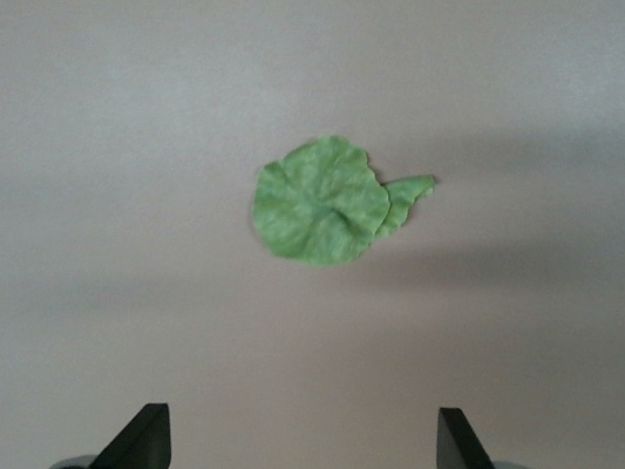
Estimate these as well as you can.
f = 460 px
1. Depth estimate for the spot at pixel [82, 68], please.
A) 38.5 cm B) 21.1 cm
A) 38.5 cm
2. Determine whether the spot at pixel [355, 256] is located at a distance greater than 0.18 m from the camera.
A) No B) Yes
B) Yes
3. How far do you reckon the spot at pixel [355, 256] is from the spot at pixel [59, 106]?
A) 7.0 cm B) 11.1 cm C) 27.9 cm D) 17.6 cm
C) 27.9 cm
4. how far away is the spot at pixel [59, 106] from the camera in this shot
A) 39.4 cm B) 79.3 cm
A) 39.4 cm
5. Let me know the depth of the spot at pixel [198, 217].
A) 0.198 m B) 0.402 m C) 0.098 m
B) 0.402 m
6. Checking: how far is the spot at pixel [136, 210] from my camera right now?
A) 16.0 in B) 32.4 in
A) 16.0 in
